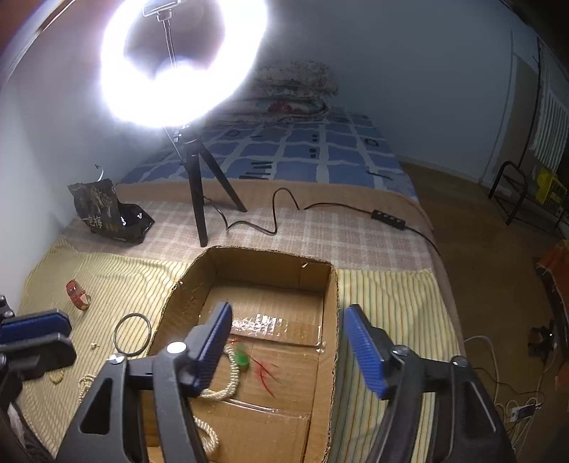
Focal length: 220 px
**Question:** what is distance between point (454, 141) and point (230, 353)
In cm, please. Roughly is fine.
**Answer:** About 190 cm

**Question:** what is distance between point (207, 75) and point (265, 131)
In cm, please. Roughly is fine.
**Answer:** About 69 cm

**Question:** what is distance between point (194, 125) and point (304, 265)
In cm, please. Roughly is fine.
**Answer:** About 27 cm

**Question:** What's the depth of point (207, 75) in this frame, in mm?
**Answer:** About 205 mm

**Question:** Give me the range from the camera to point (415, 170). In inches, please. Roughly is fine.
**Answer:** About 53 in

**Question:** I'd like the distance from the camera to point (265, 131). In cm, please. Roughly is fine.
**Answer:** About 84 cm

